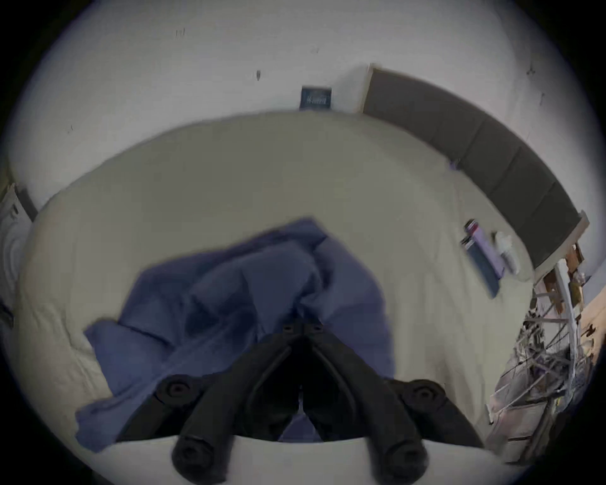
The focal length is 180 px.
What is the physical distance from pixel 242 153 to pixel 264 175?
0.117 metres

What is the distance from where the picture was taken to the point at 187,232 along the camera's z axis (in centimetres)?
21.6

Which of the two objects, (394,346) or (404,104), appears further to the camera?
(404,104)

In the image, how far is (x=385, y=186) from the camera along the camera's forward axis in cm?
33.2

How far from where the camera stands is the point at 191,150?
0.371 meters

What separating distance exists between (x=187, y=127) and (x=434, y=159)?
3.004 feet

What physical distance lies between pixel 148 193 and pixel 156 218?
0.097 m

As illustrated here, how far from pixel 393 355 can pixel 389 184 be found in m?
0.321

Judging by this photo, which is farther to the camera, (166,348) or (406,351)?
(406,351)

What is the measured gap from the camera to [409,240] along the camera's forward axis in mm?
254

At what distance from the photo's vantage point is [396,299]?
0.636 feet

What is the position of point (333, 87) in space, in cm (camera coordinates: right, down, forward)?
(16.2, -83.5, 71.6)

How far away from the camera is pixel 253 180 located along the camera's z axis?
0.979ft

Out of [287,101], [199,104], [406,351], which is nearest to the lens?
[406,351]

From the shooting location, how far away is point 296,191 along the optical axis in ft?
0.951

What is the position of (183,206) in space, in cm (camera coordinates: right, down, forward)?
(-19.3, -6.0, 24.5)

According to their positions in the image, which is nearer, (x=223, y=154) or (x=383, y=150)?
(x=223, y=154)

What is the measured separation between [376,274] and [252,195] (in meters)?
0.217

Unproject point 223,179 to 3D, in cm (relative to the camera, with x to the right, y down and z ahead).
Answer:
(-14.6, -11.7, 29.5)

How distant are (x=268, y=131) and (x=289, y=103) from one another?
455 millimetres

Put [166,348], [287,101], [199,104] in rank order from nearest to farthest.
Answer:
[166,348]
[199,104]
[287,101]

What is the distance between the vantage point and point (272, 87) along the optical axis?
0.621m

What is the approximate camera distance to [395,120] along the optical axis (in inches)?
24.99
